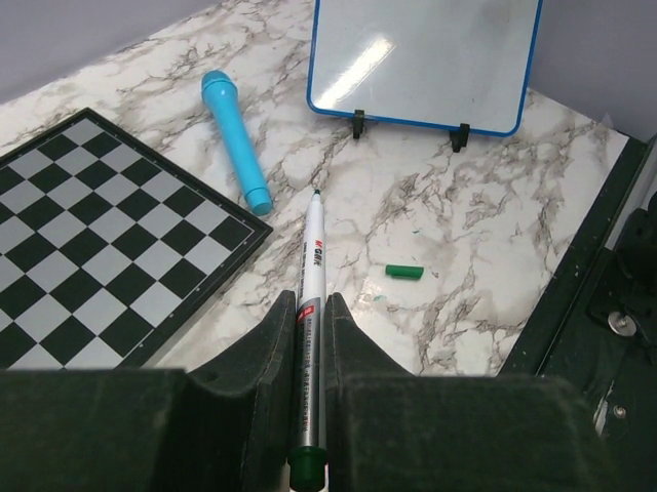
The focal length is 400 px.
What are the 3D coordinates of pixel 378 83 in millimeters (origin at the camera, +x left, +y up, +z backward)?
(-63, 226, -540)

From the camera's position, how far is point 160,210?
449mm

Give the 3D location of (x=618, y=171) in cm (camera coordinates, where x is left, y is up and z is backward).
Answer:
(-42.1, 11.6, -58.3)

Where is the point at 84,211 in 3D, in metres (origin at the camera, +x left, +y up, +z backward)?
(0.273, 0.043, -0.440)

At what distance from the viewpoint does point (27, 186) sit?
1.482 ft

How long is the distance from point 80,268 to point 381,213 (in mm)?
337

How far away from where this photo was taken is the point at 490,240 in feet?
1.613

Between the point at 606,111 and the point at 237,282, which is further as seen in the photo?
the point at 606,111

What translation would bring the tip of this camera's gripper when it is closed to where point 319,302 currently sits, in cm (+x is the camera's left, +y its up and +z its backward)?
(-0.3, 0.2, 1.8)

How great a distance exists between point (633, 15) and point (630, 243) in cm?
34.3

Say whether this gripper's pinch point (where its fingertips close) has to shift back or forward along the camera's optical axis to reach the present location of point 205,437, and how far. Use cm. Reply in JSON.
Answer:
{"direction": "back", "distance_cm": 11.4}

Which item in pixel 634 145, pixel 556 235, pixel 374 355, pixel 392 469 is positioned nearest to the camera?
pixel 392 469

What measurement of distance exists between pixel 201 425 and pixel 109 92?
0.671 meters

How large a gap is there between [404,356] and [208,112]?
1.400 ft

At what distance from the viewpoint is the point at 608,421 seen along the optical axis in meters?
0.385

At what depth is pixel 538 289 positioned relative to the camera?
461mm

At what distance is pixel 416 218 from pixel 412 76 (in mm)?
200

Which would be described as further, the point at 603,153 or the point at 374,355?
the point at 603,153

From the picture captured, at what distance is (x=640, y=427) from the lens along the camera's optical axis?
1.260 feet

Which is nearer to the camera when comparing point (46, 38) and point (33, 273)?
point (33, 273)

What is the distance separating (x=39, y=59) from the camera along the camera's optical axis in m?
0.560

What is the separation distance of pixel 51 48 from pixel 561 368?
2.527 feet

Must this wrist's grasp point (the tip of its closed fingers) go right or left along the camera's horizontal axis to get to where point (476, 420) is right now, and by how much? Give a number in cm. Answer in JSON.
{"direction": "right", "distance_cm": 1.8}

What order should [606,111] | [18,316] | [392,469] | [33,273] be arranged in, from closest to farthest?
[392,469]
[18,316]
[33,273]
[606,111]

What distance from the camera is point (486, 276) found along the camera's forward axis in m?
0.464

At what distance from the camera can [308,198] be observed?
503 mm

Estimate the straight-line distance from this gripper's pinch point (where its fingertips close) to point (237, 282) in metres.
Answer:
0.301
